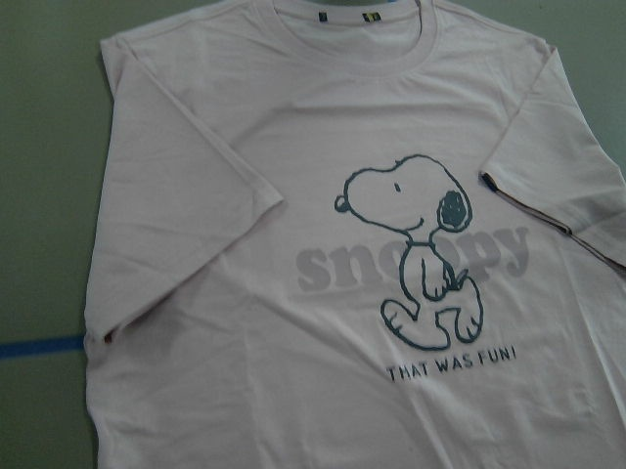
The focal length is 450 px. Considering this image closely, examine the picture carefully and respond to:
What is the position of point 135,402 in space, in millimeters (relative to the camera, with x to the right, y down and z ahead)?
(-113, 105, 290)

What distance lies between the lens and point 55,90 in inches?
13.41

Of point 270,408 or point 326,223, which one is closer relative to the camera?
point 270,408

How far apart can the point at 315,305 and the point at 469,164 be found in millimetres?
197

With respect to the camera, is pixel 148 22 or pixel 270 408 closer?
pixel 270 408

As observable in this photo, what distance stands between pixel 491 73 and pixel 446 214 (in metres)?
0.170

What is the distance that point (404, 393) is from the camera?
33.2 cm

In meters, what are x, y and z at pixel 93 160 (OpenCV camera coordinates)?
(-0.160, -0.056, 0.331)

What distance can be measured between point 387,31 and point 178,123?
8.84 inches

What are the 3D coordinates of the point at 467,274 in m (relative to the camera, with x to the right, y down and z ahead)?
(0.127, 0.031, 0.377)

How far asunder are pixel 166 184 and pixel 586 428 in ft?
1.239

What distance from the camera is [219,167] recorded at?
353mm

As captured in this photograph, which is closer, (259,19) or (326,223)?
(326,223)

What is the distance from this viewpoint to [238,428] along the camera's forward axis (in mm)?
295

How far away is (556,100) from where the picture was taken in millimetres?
463

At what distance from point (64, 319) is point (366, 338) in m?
0.206

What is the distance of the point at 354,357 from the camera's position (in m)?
0.331

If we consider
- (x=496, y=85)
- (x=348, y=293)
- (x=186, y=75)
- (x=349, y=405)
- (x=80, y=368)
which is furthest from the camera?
(x=496, y=85)

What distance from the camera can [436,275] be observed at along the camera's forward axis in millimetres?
369

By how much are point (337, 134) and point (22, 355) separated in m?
0.280

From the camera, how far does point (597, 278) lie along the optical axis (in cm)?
40.6

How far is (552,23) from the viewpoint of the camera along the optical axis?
500mm

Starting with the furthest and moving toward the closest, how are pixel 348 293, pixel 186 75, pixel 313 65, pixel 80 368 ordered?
1. pixel 313 65
2. pixel 186 75
3. pixel 348 293
4. pixel 80 368
